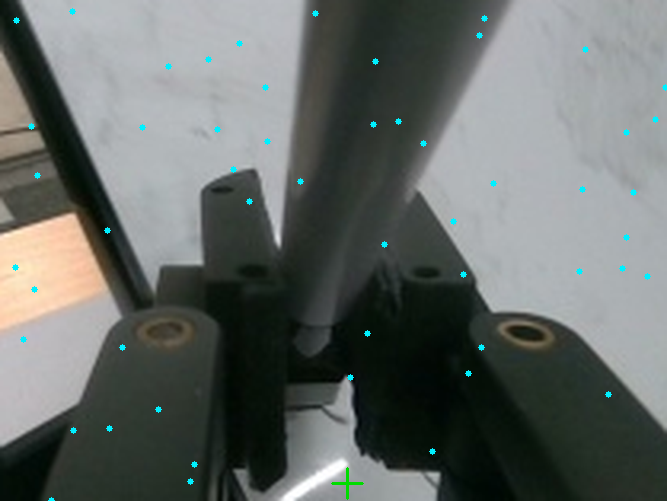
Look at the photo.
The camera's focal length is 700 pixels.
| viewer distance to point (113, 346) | 7.3 cm. |
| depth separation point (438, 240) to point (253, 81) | 4.3 cm. |
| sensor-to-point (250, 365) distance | 8.6 cm. |
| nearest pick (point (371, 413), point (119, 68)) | Point (371, 413). |
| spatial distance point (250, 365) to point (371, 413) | 1.9 cm. |
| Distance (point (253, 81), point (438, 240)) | 6.2 cm. |
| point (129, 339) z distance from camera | 7.5 cm. |
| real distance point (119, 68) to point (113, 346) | 6.8 cm. |
